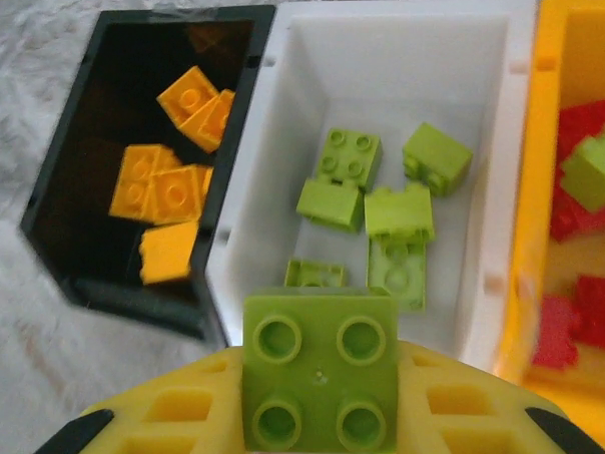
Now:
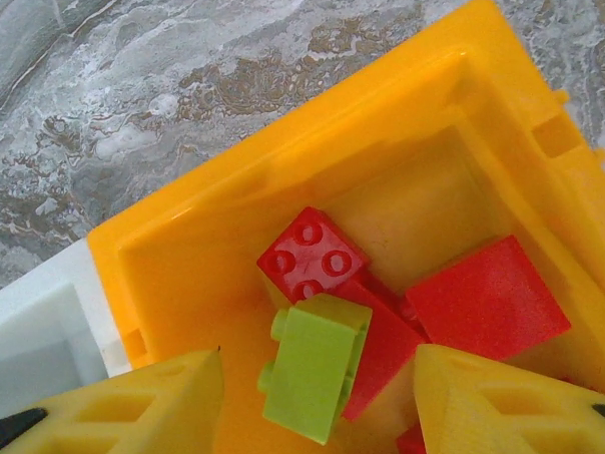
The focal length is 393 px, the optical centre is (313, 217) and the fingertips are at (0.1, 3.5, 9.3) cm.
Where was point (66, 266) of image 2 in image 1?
[509, 5]
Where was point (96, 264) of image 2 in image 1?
[538, 14]
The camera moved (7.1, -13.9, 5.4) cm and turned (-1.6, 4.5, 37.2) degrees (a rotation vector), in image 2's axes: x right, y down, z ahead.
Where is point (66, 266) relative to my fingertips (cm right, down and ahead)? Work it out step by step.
Match in image 1: (509, 5)
Lens distortion: small
Corrected for the turn = (509, 5) rotated by (1.6, -4.5, -37.2) degrees = (309, -71)
Parallax in y = -71 − 266 = -337 px
Pixels from centre = -71 − 217 = -288 px
Depth = (focal length × move down − pixels from centre × move ahead) ÷ parallax = (393 × (-13.9) − (-288) × 5.4) ÷ (-337) = (-5462.7 − (-1555.2)) ÷ (-337) = -3907.5 ÷ (-337) = 11.6 cm
Right of the camera = (x − centre x) × depth ÷ focal length = (66 − 313) × 11.6 ÷ 393 = -7.3 cm
Down from the camera = (y − centre y) × depth ÷ focal length = (266 − 217) × 11.6 ÷ 393 = 1.4 cm
Offset = (right, down, depth) − fingertips = (-7.3, 1.4, 11.6) − (0.1, 3.5, 9.3) = (-7.4, -2.1, 2.3) cm
Between the fingers? no
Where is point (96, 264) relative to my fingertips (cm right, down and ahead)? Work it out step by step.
Match in image 1: (538, 14)
Lens distortion: small
Corrected for the turn = (538, 14) rotated by (1.6, -4.5, -37.2) degrees = (337, -79)
Parallax in y = -79 − 264 = -343 px
Pixels from centre = -79 − 217 = -296 px
Depth = (focal length × move down − pixels from centre × move ahead) ÷ parallax = (393 × (-13.9) − (-296) × 5.4) ÷ (-343) = (-5462.7 − (-1598.4)) ÷ (-343) = -3864.3 ÷ (-343) = 11.3 cm
Right of the camera = (x − centre x) × depth ÷ focal length = (96 − 313) × 11.3 ÷ 393 = -6.2 cm
Down from the camera = (y − centre y) × depth ÷ focal length = (264 − 217) × 11.3 ÷ 393 = 1.4 cm
Offset = (right, down, depth) − fingertips = (-6.2, 1.4, 11.3) − (0.1, 3.5, 9.3) = (-6.3, -2.1, 2.0) cm
Between the fingers? no
